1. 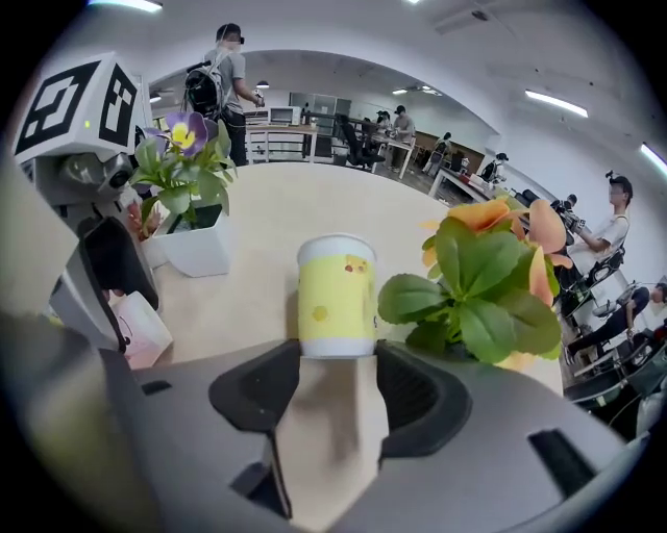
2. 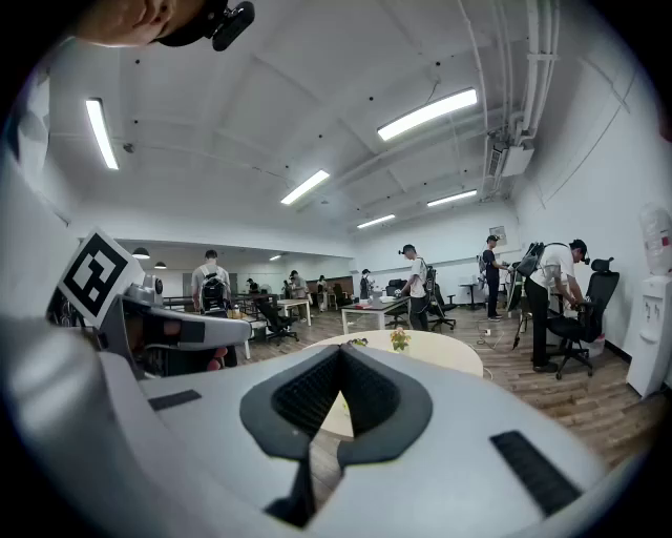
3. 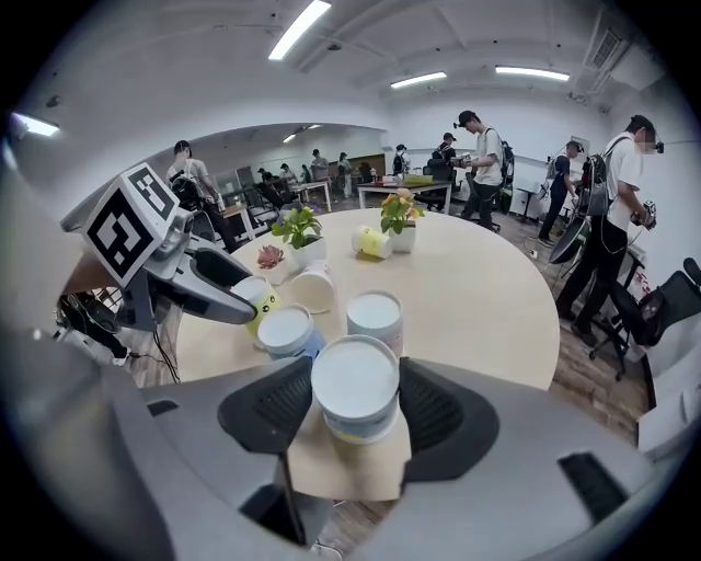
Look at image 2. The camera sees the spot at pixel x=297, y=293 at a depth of 192.4 inches.
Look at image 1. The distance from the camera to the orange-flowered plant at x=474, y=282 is 2.3 inches.
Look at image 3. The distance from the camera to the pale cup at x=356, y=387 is 3.3 inches.
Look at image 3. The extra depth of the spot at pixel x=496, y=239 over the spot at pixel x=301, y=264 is 3.0 inches.
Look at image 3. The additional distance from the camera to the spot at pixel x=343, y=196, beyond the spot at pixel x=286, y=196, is 78.6 inches.
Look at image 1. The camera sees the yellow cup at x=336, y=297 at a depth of 3.9 inches.
